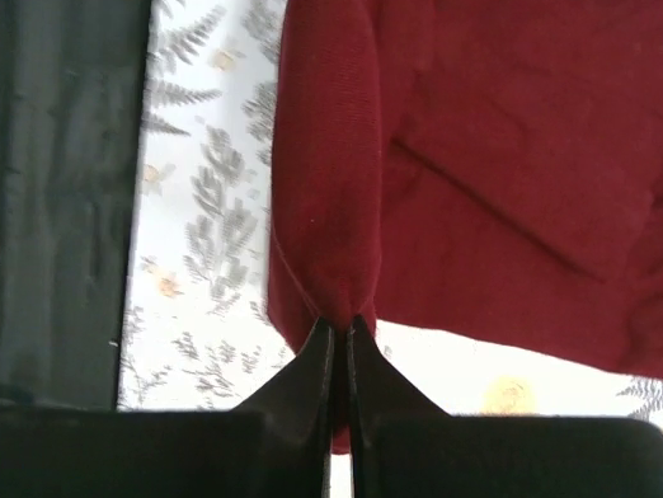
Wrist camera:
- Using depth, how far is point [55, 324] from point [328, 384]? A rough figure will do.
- 24cm
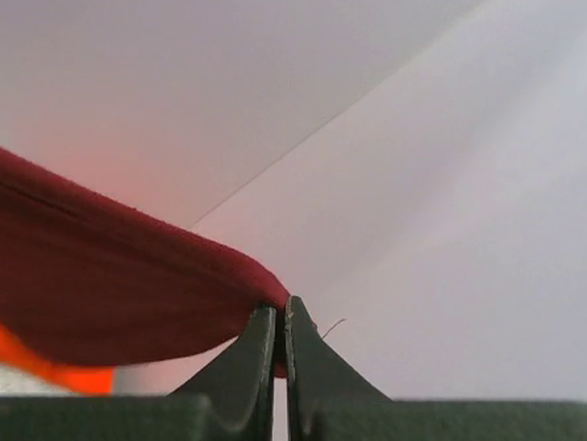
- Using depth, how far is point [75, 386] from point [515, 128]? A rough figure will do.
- 56cm
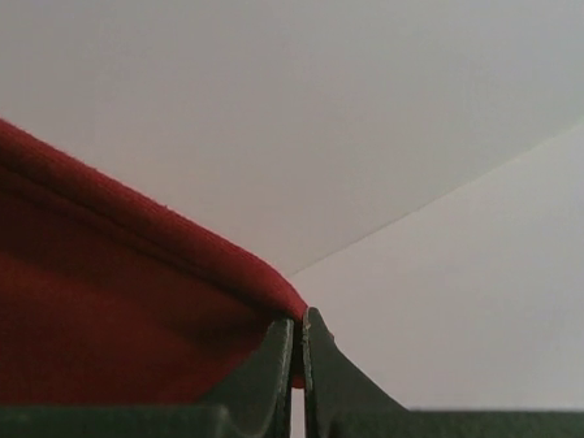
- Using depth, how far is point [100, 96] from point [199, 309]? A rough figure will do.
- 28cm
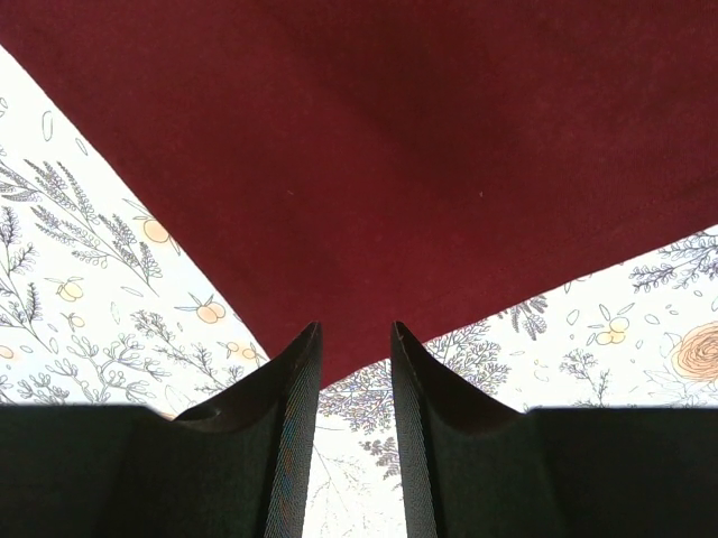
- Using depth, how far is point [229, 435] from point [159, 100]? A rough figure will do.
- 15cm
